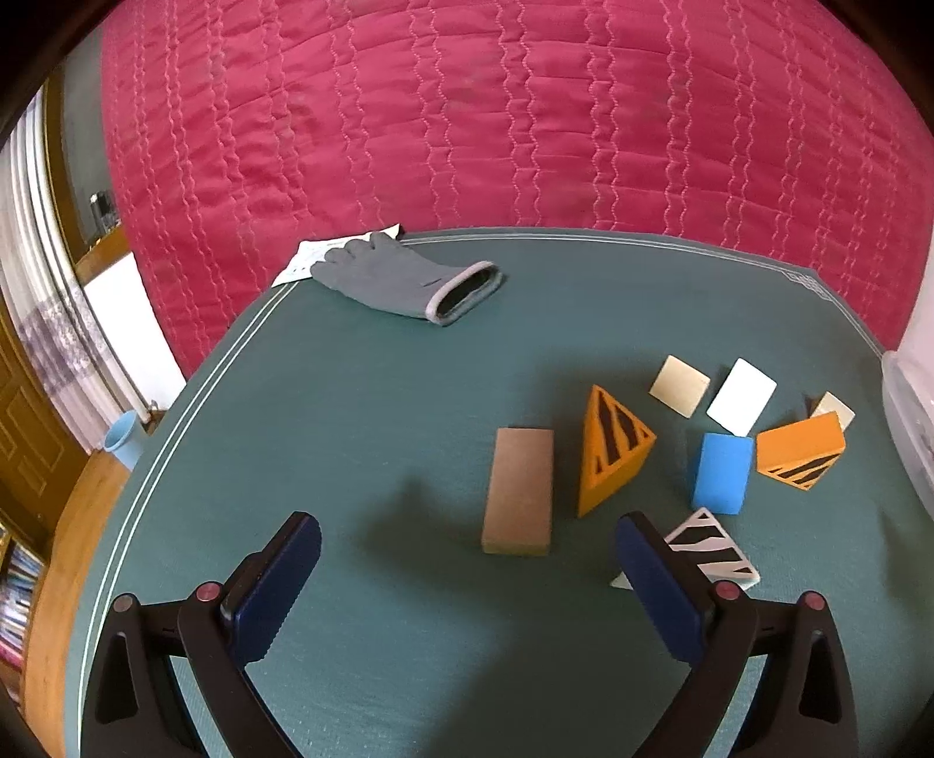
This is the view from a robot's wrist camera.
In a Ken Burns effect going from the brown rectangular block at (517, 522) to the blue block at (724, 464), does the view drift left or right? right
After a horizontal flip of this frame, like a selfie preview, where would the blue block at (724, 464) appear: left or right? left
